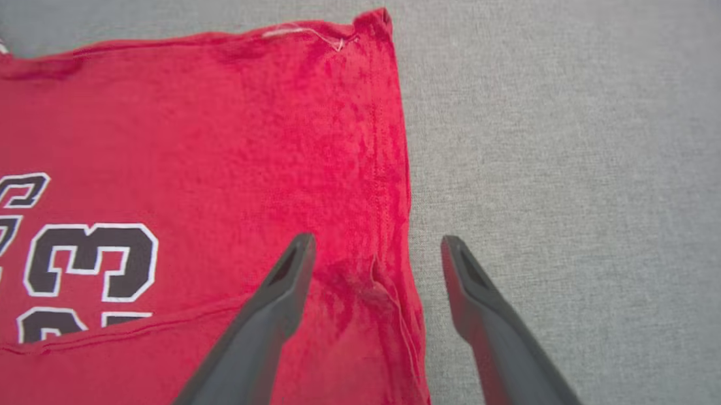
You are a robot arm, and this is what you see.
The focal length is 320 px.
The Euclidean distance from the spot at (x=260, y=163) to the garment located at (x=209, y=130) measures 4.2 cm.
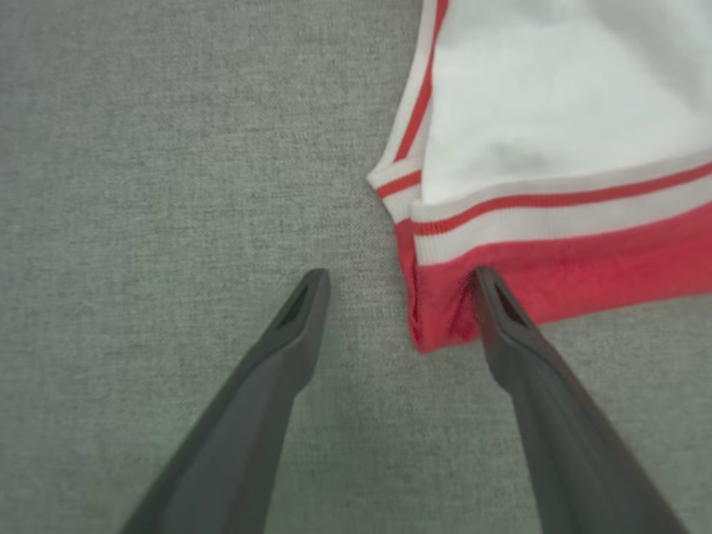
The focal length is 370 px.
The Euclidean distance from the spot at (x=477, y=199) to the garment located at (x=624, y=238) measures 4.1 cm.
